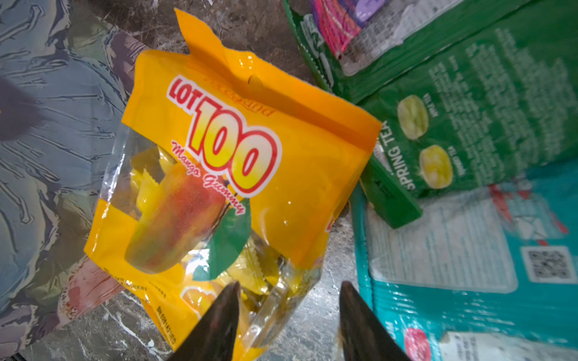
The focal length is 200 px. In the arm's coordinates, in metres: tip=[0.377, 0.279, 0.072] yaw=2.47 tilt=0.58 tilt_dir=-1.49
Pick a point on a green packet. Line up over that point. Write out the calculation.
Green packet: pixel (485, 109)
Going straight down, the gripper lands at: (286, 294)
Error right in the picture ≈ 0.078 m
Error up in the picture ≈ 0.077 m
Picture right, in the arm's axes = (cos(yaw), sin(yaw)) = (cos(2.47), sin(2.47)) = (-0.783, 0.622)
Picture up, in the arm's axes = (-sin(yaw), cos(yaw)) = (-0.622, -0.783)
Move = error right · picture right + error up · picture up = 0.078 · (-0.783, 0.622) + 0.077 · (-0.622, -0.783) = (-0.109, -0.012) m
Target = tip + move = (0.377, 0.279) + (-0.109, -0.012) = (0.268, 0.267) m
Distance to move = √((-0.109)² + (-0.012)²) = 0.110 m
Lined up before moving (within 0.02 m)? 0.110 ≥ 0.02, so no
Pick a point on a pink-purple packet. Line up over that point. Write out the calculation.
Pink-purple packet: pixel (338, 28)
Going straight down, the gripper lands at: (286, 294)
Error right in the picture ≈ 0.020 m
Error up in the picture ≈ 0.117 m
Picture right, in the arm's axes = (cos(yaw), sin(yaw)) = (cos(2.47), sin(2.47)) = (-0.783, 0.622)
Picture up, in the arm's axes = (-sin(yaw), cos(yaw)) = (-0.622, -0.783)
Move = error right · picture right + error up · picture up = 0.020 · (-0.783, 0.622) + 0.117 · (-0.622, -0.783) = (-0.088, -0.079) m
Target = tip + move = (0.377, 0.279) + (-0.088, -0.079) = (0.289, 0.200) m
Distance to move = √((-0.088)² + (-0.079)²) = 0.118 m
Lined up before moving (within 0.02 m)? 0.118 ≥ 0.02, so no
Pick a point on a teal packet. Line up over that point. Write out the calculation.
Teal packet: pixel (453, 281)
Going straight down, the gripper lands at: (286, 294)
Error right in the picture ≈ 0.071 m
Error up in the picture ≈ 0.007 m
Picture right, in the arm's axes = (cos(yaw), sin(yaw)) = (cos(2.47), sin(2.47)) = (-0.783, 0.622)
Picture up, in the arm's axes = (-sin(yaw), cos(yaw)) = (-0.622, -0.783)
Move = error right · picture right + error up · picture up = 0.071 · (-0.783, 0.622) + 0.007 · (-0.622, -0.783) = (-0.060, 0.039) m
Target = tip + move = (0.377, 0.279) + (-0.060, 0.039) = (0.317, 0.318) m
Distance to move = √((-0.060)² + 0.039²) = 0.072 m
Lined up before moving (within 0.02 m)? 0.072 ≥ 0.02, so no
